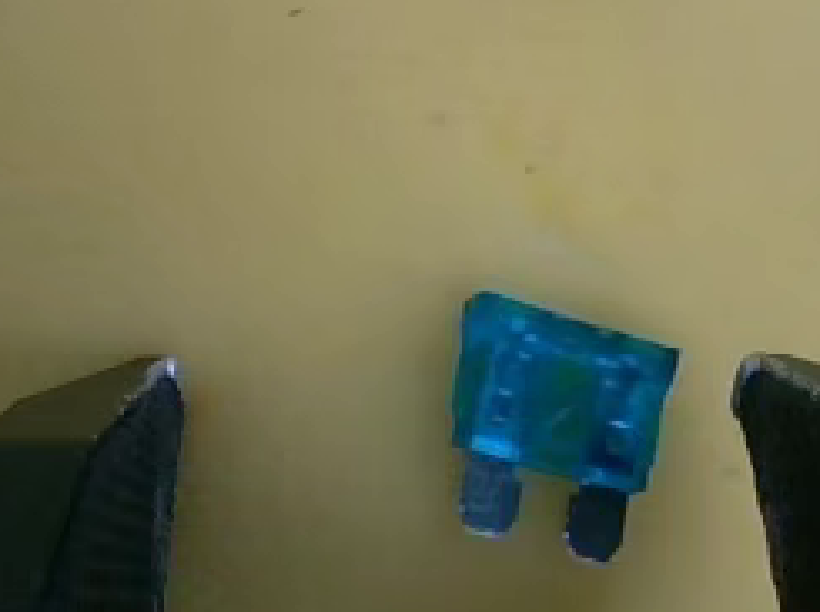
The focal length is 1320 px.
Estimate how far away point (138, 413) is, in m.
0.08
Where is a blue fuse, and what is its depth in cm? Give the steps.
Pixel: (550, 416)
Endpoints: (452, 405), (654, 454)
Size in pixels = √((654 − 452)² + (454 − 405)²) = 208 px
Real size ≈ 1.7 cm
Depth = focal length × real size ÷ size in pixels = 1320 × 1.7 ÷ 208 = 10.8 cm
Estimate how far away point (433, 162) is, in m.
0.11
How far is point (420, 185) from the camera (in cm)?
11.2
